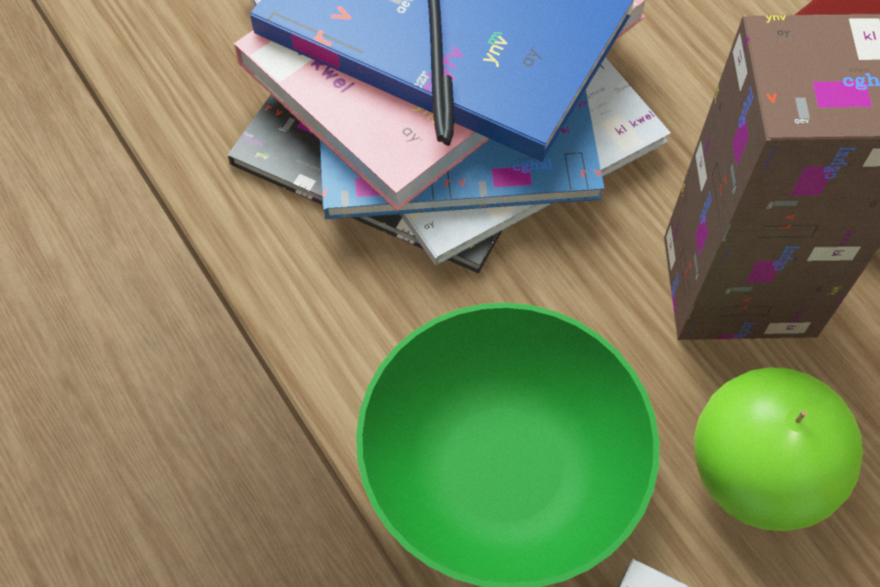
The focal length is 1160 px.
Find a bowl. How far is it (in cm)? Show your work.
Pixel: (508, 446)
Opposite edges: (357, 444), (658, 444)
Size in the image = 658 - 357 = 301 px
Real size ~ 14.5 cm
Depth = focal length * real size / size in the image = 1160 * 14.5 / 301 = 55.9 cm
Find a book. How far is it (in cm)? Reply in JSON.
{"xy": [485, 54], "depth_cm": 63.5}
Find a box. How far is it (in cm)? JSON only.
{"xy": [781, 182], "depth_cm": 49.2}
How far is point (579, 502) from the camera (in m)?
0.58
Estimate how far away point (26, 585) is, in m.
1.50
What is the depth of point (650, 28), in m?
0.73
